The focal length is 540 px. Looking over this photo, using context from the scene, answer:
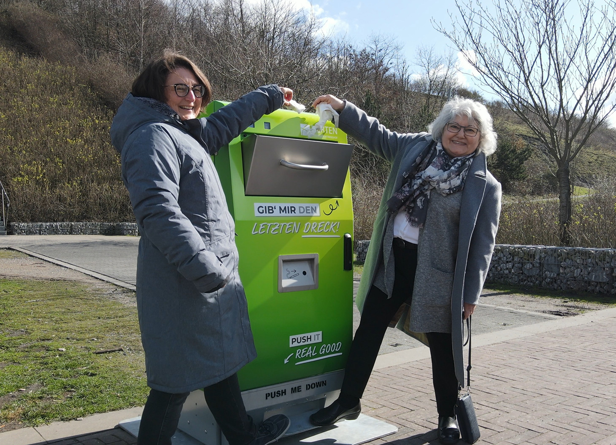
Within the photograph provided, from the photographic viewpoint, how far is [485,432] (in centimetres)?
313

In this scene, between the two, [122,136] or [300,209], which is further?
[300,209]

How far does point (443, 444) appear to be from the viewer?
2.99 meters

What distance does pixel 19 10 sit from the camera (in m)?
34.6

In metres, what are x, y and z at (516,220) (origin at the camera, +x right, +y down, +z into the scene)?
(3.88, -0.04, 10.02)

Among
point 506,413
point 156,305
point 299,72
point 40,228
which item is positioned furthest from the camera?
point 40,228

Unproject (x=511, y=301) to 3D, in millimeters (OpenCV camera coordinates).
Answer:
(2926, 1129, 7730)

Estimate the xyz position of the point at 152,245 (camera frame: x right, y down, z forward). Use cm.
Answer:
(-64, 9, 220)

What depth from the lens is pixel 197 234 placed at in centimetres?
206

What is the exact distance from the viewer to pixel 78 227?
17.6 m

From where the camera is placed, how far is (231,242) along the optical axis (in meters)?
2.41

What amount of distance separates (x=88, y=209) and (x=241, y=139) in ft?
59.2

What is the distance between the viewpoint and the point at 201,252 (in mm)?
2047

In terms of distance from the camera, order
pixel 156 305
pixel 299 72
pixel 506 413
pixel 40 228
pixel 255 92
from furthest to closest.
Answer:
1. pixel 40 228
2. pixel 299 72
3. pixel 506 413
4. pixel 255 92
5. pixel 156 305

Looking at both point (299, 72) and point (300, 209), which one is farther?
point (299, 72)

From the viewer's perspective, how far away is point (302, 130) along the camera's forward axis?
297 centimetres

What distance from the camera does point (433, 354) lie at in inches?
122

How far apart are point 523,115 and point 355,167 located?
7.61m

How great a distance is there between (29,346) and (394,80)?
26.4 meters

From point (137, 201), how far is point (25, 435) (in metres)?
1.71

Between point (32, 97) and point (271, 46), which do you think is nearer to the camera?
point (271, 46)

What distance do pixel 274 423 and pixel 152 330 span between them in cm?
95

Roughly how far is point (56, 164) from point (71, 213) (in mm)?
2712
